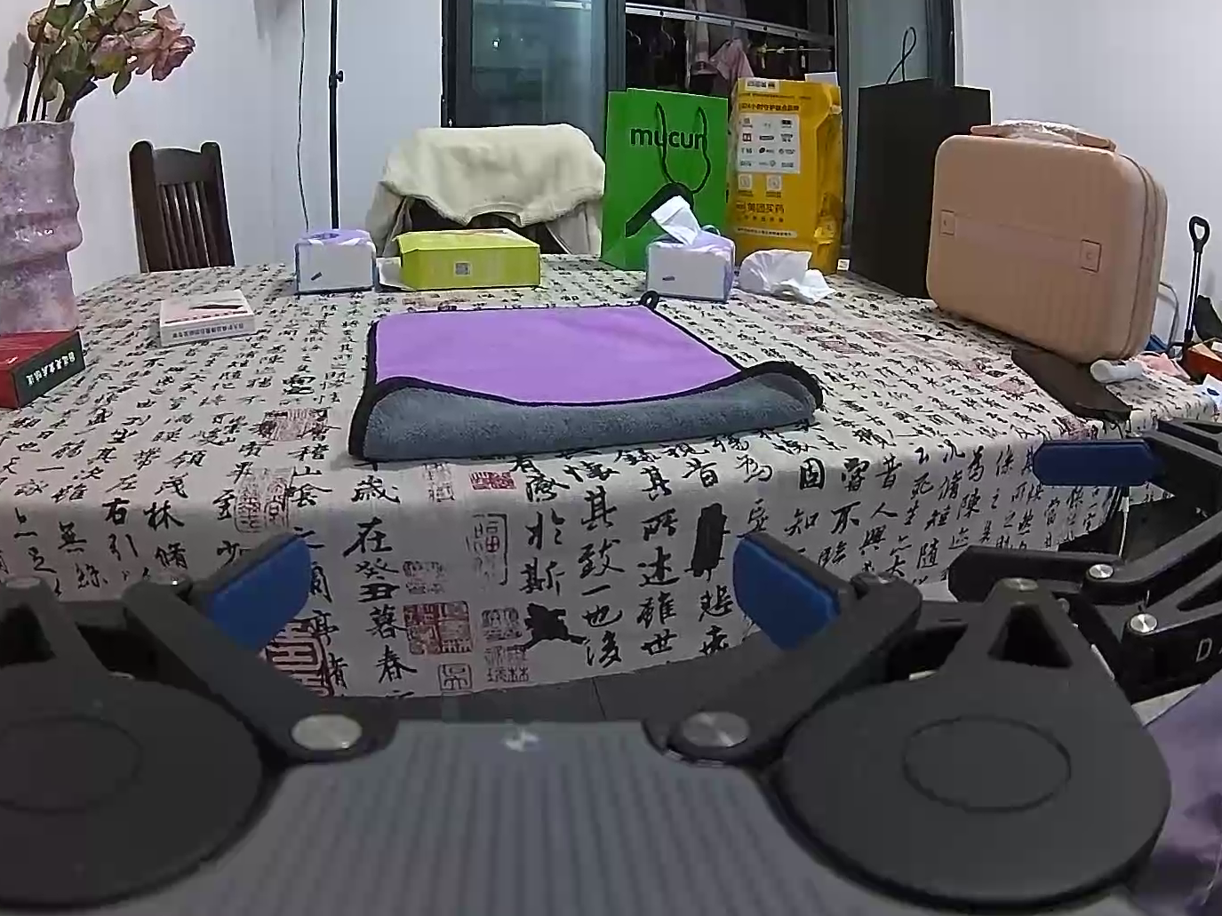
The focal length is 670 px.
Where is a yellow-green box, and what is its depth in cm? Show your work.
Location: (465, 258)
Edges: (400, 261), (539, 257)
Size in pixels = sqrt((539 - 400)**2 + (261 - 257)**2) = 139 px
Real size ~ 17.3 cm
Distance from the camera = focal length * real size / size in pixels = 670 * 17.3 / 139 = 83.4 cm
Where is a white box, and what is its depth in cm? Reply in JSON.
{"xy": [337, 258], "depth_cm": 78.6}
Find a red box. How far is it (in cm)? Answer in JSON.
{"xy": [11, 370], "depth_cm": 40.4}
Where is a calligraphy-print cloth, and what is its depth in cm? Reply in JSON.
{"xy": [455, 575], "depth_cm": 33.3}
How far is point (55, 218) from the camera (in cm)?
57.5
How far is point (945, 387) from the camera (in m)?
0.48
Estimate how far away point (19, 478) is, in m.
0.31
